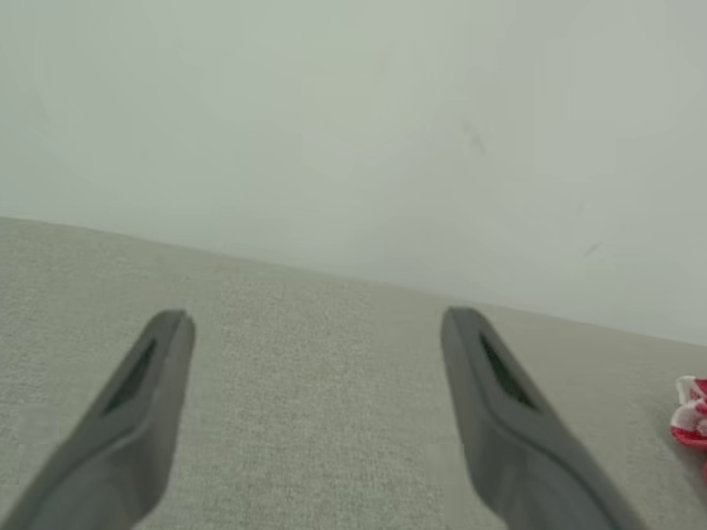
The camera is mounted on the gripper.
point 288,466 camera range (metres):
0.260
estimated depth of point 34,206 (metres):
0.604
nearest to cam (point 276,512|point 347,23):
point 276,512
